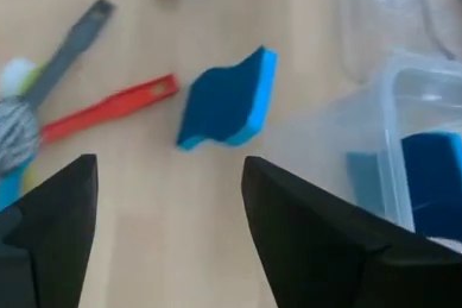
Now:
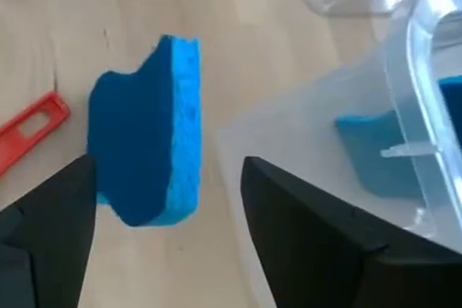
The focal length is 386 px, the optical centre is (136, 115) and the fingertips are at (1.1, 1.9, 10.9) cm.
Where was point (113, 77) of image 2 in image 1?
[214, 72]
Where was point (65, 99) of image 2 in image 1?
[178, 81]
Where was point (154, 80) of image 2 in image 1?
[245, 74]
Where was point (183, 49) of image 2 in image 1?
[269, 56]
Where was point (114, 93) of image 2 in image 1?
[213, 81]
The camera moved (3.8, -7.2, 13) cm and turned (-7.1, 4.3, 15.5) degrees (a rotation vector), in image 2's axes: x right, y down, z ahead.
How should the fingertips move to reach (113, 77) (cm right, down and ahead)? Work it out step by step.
In image 1: (214, 72)
Lens distortion: small
Corrected for the turn = (214, 72) rotated by (7.1, -4.3, -15.5) degrees = (165, 8)
Parallax in y = 8 - 77 = -69 px
Pixels from centre = 8 - 115 = -107 px
Depth = (focal length · move down - pixels from centre · move ahead) / parallax = (386 · (-7.2) - (-107) · 13) / (-69) = (-2779.2 - (-1391)) / (-69) = -1388.2 / (-69) = 20.1 cm
Right of the camera = (x - centre x) · depth / focal length = (113 - 136) · 20.1 / 386 = -1.2 cm
Down from the camera = (y - centre y) · depth / focal length = (77 - 115) · 20.1 / 386 = -2.0 cm
Offset = (right, down, depth) - fingertips = (-1.2, -2.0, 20.1) - (1.1, 1.9, 10.9) = (-2.3, -3.9, 9.2) cm
If I closed now, would that point be between the fingertips? no
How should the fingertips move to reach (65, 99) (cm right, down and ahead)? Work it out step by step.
In image 1: (178, 81)
Lens distortion: small
Corrected for the turn = (178, 81) rotated by (7.1, -4.3, -15.5) degrees = (132, 27)
Parallax in y = 27 - 99 = -72 px
Pixels from centre = 27 - 115 = -88 px
Depth = (focal length · move down - pixels from centre · move ahead) / parallax = (386 · (-7.2) - (-88) · 13) / (-72) = (-2779.2 - (-1144)) / (-72) = -1635.2 / (-72) = 22.7 cm
Right of the camera = (x - centre x) · depth / focal length = (65 - 136) · 22.7 / 386 = -4.2 cm
Down from the camera = (y - centre y) · depth / focal length = (99 - 115) · 22.7 / 386 = -0.9 cm
Offset = (right, down, depth) - fingertips = (-4.2, -0.9, 22.7) - (1.1, 1.9, 10.9) = (-5.3, -2.8, 11.8) cm
If I closed now, would that point be between the fingertips? no
